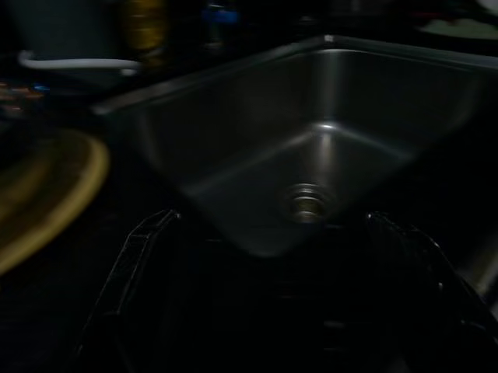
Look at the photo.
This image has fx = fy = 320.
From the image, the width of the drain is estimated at 0.092 m.
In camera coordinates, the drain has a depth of 0.597 m.
